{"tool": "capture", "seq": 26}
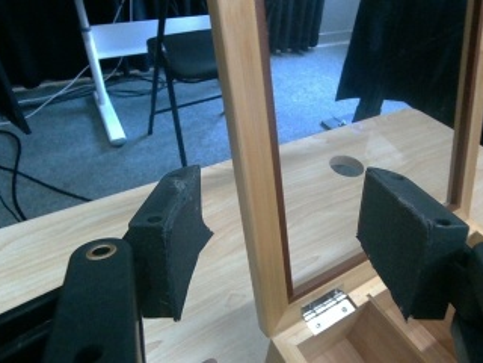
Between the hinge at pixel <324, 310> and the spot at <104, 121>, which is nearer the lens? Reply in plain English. Between the spot at <104, 121> and the hinge at pixel <324, 310>, the lens is nearest to the hinge at pixel <324, 310>.
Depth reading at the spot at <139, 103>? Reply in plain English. The spot at <139, 103> has a depth from the camera of 175.2 centimeters.
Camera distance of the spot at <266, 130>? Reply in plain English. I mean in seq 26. The spot at <266, 130> appears at a camera distance of 16.6 centimeters.
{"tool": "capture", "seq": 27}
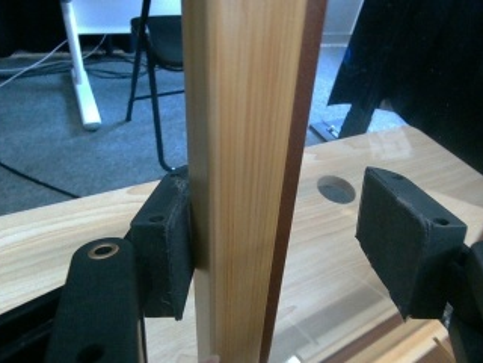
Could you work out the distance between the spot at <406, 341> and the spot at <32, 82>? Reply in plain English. Taking depth into account, the spot at <406, 341> and the spot at <32, 82> are 182.4 centimeters apart.
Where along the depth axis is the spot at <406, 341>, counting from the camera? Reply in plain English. The estimated depth of the spot at <406, 341> from the camera is 19.8 centimeters.
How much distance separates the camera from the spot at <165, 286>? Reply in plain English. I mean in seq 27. The distance from the camera to the spot at <165, 286> is 7.6 centimeters.
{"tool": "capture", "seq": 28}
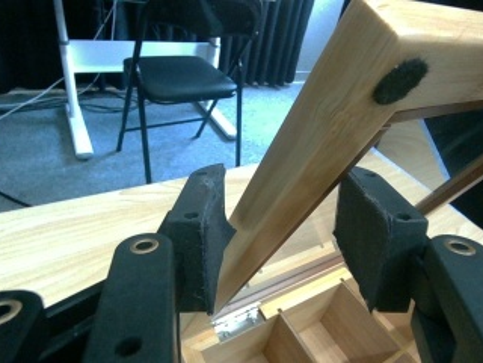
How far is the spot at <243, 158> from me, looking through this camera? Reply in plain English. The camera is separated from the spot at <243, 158> by 163.1 centimeters.
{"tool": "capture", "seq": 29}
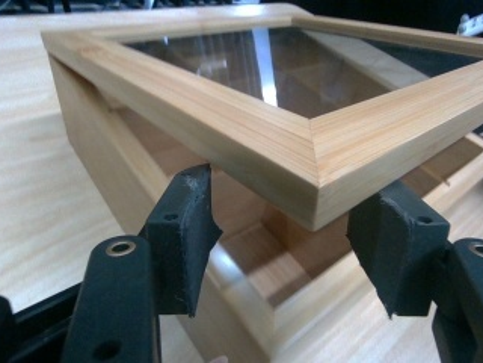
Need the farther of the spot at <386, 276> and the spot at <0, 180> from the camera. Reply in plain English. Between the spot at <386, 276> and the spot at <0, 180>, the one lying at greater depth is the spot at <0, 180>.
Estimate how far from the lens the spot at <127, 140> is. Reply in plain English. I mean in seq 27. Relative to the camera, the spot at <127, 140> sits at a depth of 135.7 centimeters.
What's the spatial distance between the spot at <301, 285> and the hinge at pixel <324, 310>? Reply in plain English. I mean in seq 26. The segment joining the spot at <301, 285> and the hinge at pixel <324, 310> has a length of 3.2 centimeters.
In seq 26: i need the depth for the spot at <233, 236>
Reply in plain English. Measured from the camera, the spot at <233, 236> is 36.5 centimeters away.
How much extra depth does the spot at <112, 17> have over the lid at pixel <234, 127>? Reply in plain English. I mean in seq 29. The spot at <112, 17> is farther from the camera than the lid at pixel <234, 127> by 37.0 centimeters.
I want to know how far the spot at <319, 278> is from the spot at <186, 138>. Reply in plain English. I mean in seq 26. Straight-line distance, the spot at <319, 278> to the spot at <186, 138>: 134.7 centimeters.
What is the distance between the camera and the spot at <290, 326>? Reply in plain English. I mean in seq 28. From the lens, the spot at <290, 326> is about 24.4 centimeters away.
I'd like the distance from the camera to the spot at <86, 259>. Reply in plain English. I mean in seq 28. From the lens, the spot at <86, 259> is about 35.1 centimeters away.
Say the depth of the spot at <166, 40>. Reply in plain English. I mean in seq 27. In camera coordinates, the spot at <166, 40> has a depth of 106.5 centimeters.
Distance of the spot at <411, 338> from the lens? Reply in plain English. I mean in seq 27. From the lens, the spot at <411, 338> is about 20.0 centimeters away.
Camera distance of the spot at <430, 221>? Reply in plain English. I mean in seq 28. The distance from the camera to the spot at <430, 221> is 49.6 centimeters.
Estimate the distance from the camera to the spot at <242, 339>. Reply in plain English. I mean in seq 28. The camera is separated from the spot at <242, 339> by 24.4 centimeters.
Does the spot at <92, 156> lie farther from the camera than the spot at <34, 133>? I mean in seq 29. no
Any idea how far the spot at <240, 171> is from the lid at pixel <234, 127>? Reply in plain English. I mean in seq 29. The direct distance between the spot at <240, 171> and the lid at pixel <234, 127> works out to 1.2 centimeters.
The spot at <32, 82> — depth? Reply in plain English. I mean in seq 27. The camera is separated from the spot at <32, 82> by 155.7 centimeters.
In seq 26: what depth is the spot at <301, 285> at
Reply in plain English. The spot at <301, 285> lies at roughly 21.5 centimeters from the camera.
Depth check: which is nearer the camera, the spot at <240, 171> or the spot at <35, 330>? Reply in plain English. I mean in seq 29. Comparing the spot at <240, 171> and the spot at <35, 330>, the smaller distance from the camera belongs to the spot at <35, 330>.
